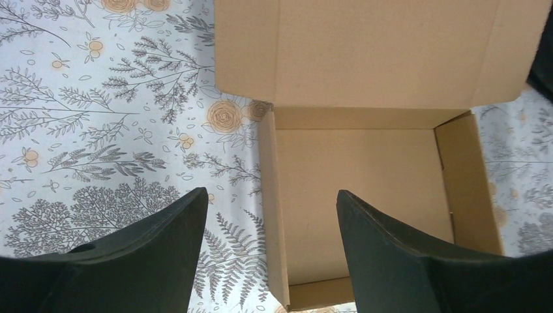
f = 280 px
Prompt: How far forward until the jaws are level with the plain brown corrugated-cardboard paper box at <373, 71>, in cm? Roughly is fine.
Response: Approx. 18 cm.

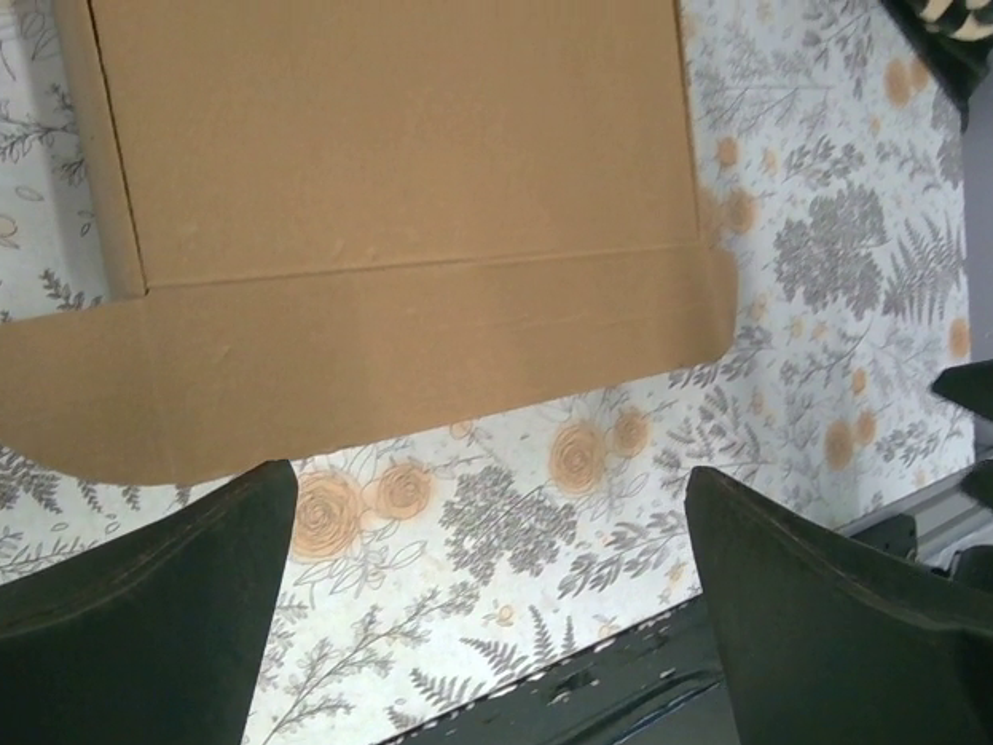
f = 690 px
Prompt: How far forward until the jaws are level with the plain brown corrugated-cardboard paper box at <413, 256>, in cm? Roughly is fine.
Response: Approx. 12 cm.

